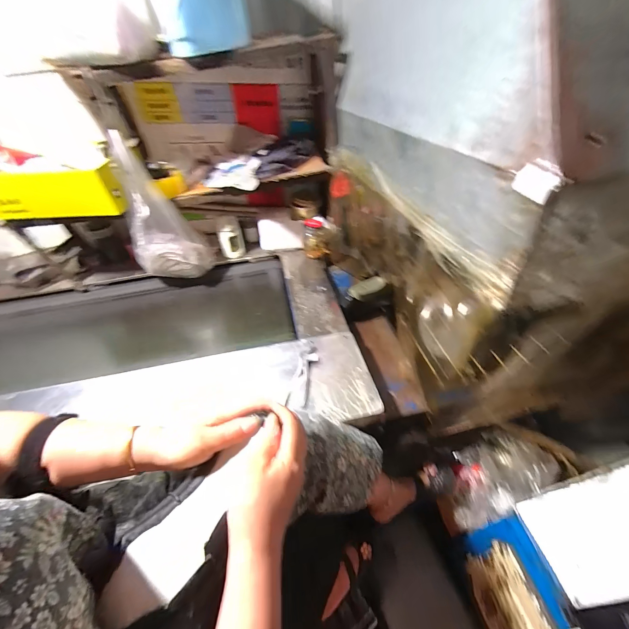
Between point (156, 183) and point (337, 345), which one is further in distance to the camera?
point (156, 183)

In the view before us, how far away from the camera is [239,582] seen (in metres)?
0.247

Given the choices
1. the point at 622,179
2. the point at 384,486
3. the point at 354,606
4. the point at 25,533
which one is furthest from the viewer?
the point at 354,606

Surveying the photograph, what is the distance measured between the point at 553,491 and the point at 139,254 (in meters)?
1.154

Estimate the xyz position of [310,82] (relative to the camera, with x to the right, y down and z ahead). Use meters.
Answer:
(-0.015, -0.773, 0.925)

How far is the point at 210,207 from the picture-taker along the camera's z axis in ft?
3.545

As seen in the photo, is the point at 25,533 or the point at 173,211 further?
the point at 173,211

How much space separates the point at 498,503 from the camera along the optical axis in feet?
2.274

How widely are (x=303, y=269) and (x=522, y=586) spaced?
0.958 meters

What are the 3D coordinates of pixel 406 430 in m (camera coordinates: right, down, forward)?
(0.250, 0.318, 0.762)

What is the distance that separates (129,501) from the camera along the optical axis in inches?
15.06

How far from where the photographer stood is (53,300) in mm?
963

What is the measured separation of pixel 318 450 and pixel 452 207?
0.409 m

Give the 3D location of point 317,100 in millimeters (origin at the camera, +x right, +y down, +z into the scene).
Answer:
(10, -688, 893)

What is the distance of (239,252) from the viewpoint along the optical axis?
3.431 ft

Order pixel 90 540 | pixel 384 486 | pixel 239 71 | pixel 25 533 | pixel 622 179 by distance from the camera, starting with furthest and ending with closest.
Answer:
pixel 239 71, pixel 384 486, pixel 90 540, pixel 622 179, pixel 25 533

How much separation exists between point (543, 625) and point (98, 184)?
1.283m

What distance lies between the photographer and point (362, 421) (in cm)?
54.6

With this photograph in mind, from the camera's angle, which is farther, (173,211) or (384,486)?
(173,211)

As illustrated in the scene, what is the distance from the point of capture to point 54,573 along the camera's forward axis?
221 millimetres

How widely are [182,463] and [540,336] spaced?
1.808 ft

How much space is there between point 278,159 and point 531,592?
119.8 cm

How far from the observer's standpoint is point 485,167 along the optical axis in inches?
13.05
